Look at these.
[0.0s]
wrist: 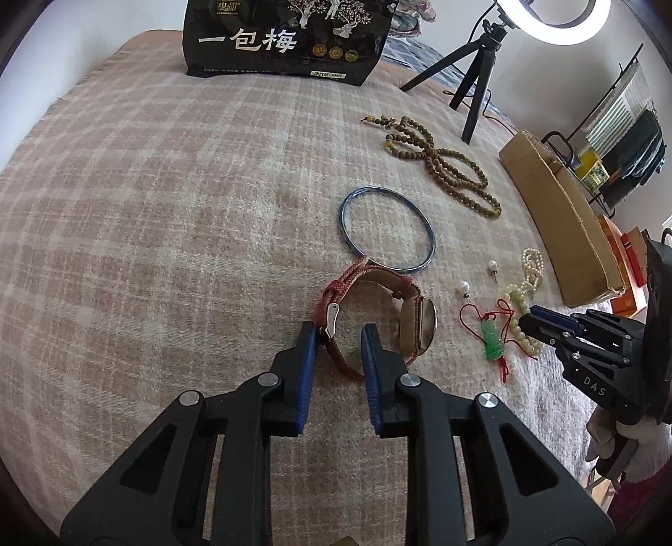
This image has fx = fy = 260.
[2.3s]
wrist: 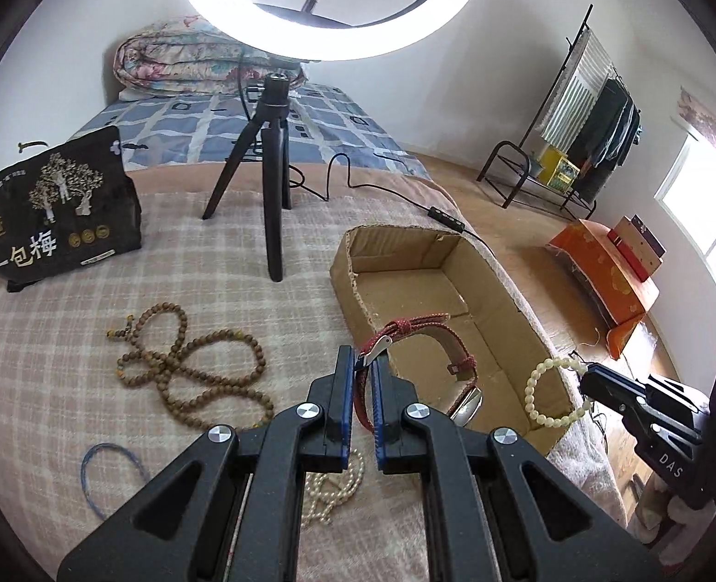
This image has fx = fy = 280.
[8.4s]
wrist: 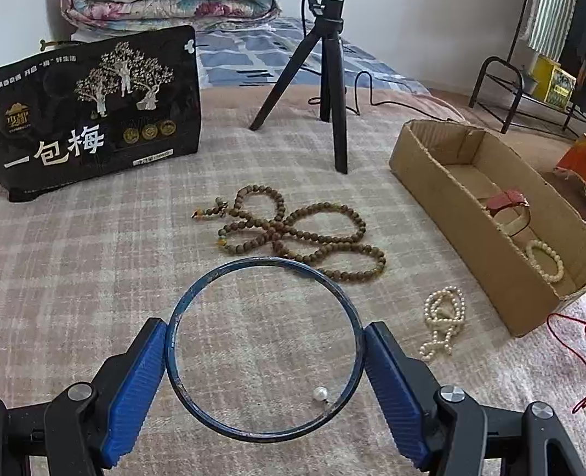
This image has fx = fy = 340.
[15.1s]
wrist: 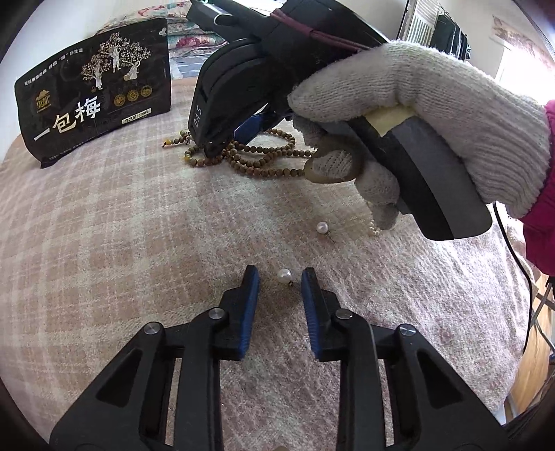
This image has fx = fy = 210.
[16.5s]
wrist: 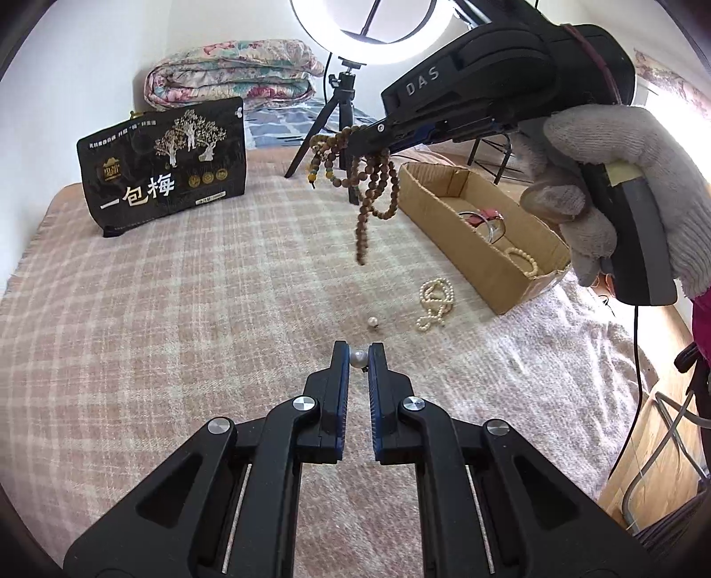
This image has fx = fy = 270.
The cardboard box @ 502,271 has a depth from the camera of 10.0 inches.
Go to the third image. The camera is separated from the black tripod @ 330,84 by 13.9 inches.
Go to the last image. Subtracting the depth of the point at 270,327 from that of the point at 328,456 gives -6.1 inches.
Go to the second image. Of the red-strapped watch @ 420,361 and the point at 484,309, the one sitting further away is the point at 484,309.
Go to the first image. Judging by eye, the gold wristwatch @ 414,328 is 4.8 inches from the camera.
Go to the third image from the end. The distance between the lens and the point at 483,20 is 62.6 inches.
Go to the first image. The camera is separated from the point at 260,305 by 4.8 inches.
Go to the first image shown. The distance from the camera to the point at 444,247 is 7.1 inches.
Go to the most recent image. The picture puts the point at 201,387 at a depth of 6.7 inches.
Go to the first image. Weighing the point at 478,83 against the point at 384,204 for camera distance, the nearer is the point at 384,204.
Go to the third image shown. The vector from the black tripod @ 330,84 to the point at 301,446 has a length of 13.7 inches.
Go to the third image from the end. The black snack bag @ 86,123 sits 10.8 inches from the camera.
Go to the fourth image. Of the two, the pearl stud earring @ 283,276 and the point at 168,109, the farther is the point at 168,109.
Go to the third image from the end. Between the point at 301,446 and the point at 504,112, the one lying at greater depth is the point at 504,112.
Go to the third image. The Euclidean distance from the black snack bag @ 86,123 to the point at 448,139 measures 16.8 inches.
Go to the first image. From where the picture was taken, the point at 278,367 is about 3.3 inches away.
